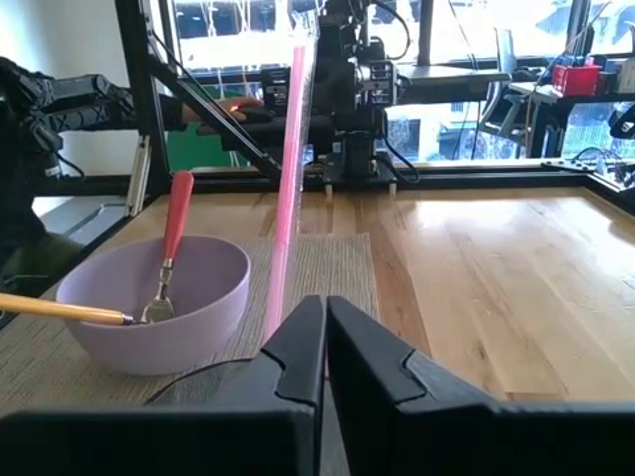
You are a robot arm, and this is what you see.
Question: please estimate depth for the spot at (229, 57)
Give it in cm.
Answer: about 316.6 cm

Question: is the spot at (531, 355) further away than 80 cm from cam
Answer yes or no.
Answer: no

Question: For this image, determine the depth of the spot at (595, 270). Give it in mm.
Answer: about 480 mm

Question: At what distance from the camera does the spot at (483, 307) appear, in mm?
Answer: about 417 mm

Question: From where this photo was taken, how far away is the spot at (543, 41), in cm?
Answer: about 349.8 cm

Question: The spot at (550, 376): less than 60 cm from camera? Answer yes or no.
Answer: yes

